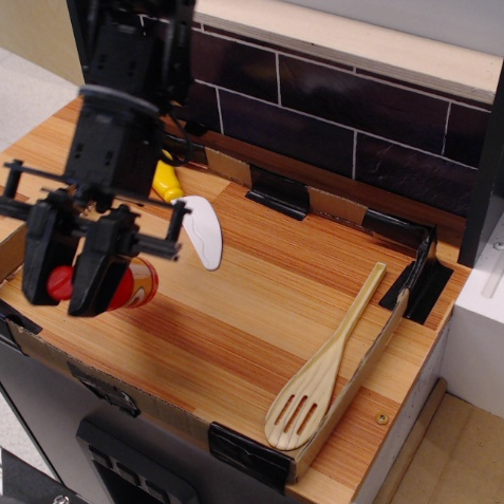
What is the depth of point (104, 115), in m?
0.315
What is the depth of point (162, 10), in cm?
30.6
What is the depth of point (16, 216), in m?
0.327
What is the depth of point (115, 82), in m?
0.315
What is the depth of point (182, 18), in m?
0.322
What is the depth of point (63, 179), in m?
0.317
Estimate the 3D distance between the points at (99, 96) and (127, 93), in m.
0.014
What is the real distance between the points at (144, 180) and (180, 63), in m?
0.064
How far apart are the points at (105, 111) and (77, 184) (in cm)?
3.8
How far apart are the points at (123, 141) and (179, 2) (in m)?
0.073
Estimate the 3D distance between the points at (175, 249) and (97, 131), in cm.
6.9
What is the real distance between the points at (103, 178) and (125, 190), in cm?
1.6
